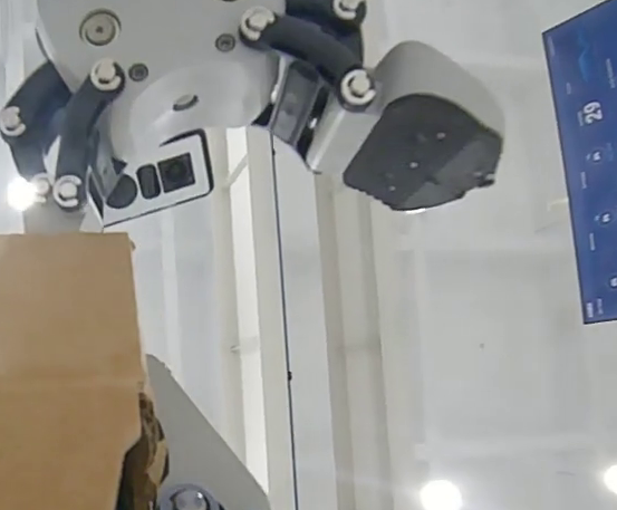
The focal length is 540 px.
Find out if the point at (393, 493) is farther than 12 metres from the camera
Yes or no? No
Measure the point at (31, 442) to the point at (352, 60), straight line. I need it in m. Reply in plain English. 0.13 metres
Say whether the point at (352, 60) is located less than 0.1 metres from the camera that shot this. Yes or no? No
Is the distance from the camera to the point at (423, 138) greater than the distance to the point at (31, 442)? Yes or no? Yes
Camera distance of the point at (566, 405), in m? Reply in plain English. Looks like 4.63 metres.
